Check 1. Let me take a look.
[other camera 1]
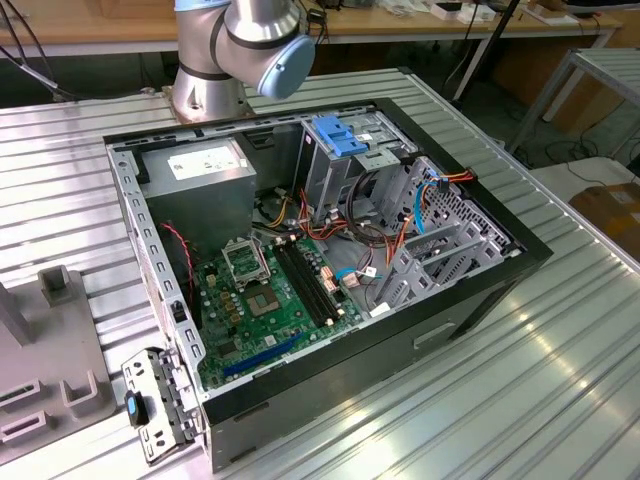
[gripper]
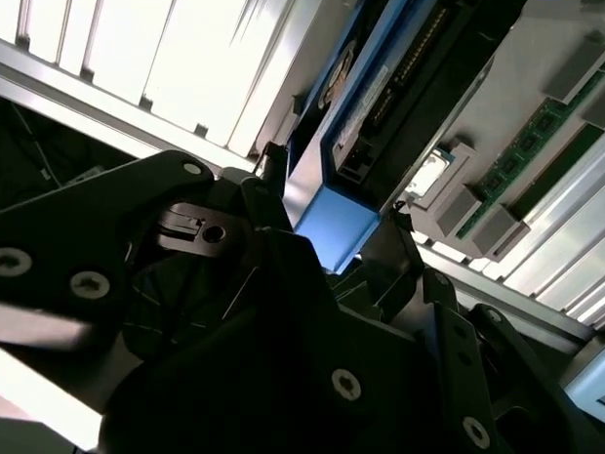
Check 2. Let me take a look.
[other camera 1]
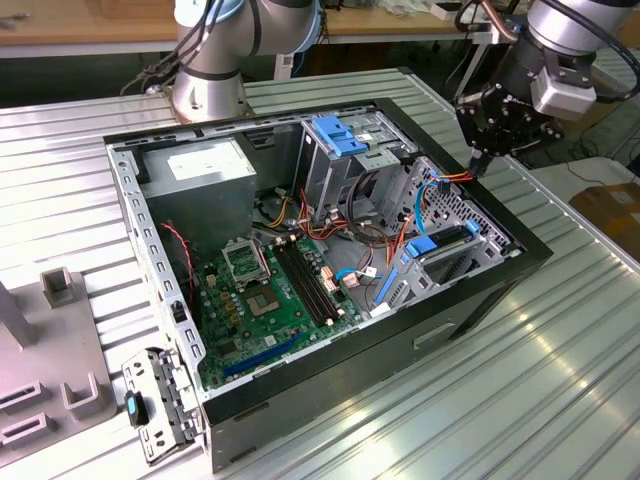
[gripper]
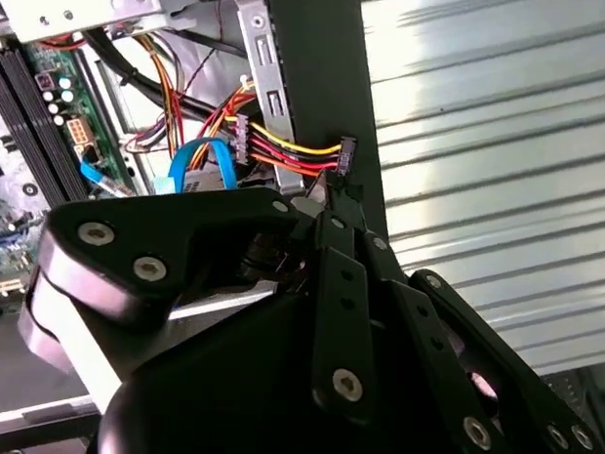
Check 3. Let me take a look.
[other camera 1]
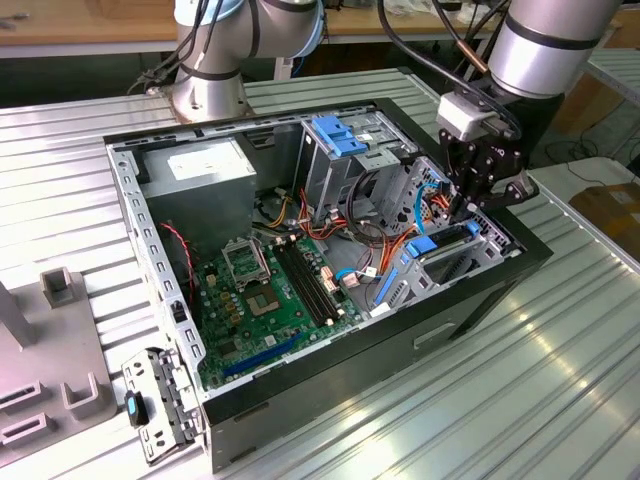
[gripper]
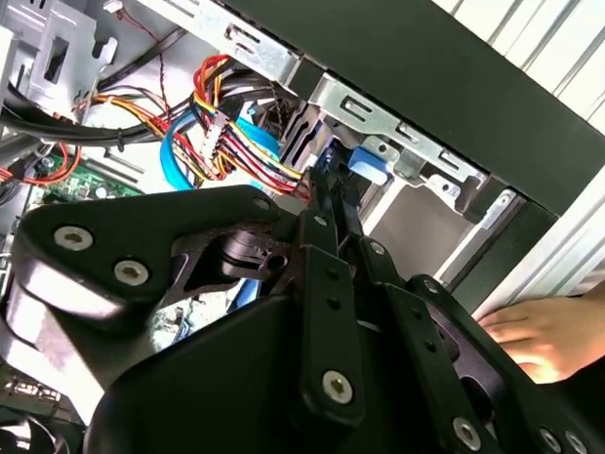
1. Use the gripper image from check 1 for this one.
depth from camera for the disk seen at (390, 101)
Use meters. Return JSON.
{"result_m": 0.108}
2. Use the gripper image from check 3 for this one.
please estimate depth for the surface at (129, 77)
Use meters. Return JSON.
{"result_m": 0.279}
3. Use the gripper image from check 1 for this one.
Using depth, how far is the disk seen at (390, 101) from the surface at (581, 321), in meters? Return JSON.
{"result_m": 0.371}
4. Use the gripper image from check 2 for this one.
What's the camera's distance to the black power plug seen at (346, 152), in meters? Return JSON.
{"result_m": 0.163}
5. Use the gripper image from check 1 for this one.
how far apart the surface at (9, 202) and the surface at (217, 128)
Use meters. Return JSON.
{"result_m": 1.249}
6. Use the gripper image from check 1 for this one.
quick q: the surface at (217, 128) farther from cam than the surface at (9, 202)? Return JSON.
{"result": false}
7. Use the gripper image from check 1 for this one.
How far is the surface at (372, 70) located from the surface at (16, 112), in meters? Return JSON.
{"result_m": 1.264}
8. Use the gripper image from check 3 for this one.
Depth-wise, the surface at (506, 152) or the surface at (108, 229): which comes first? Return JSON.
{"result": "surface at (108, 229)"}
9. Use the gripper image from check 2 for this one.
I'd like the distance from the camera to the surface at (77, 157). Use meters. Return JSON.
{"result_m": 0.322}
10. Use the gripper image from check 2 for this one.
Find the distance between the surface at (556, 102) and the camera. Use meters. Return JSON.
{"result_m": 0.352}
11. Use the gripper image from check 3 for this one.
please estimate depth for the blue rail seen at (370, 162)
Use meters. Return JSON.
{"result_m": 0.161}
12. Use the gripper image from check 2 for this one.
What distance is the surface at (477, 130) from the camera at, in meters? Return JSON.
{"result_m": 0.359}
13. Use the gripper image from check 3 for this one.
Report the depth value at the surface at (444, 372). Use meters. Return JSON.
{"result_m": 0.079}
